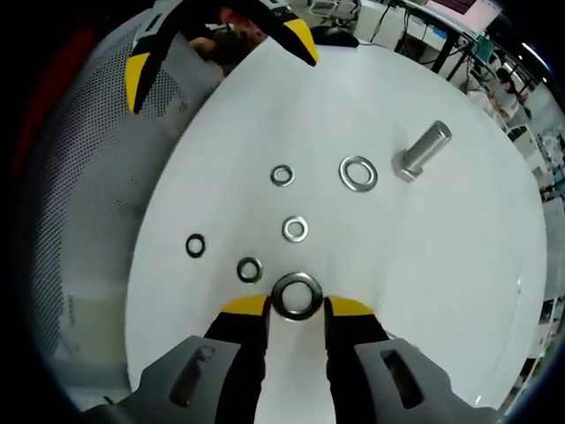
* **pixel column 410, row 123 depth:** 17.9 centimetres
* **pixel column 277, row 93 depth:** 18.2 centimetres
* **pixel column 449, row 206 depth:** 14.9 centimetres
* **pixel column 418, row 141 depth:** 11.9 centimetres
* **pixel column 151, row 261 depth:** 12.8 centimetres
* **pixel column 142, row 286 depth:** 12.1 centimetres
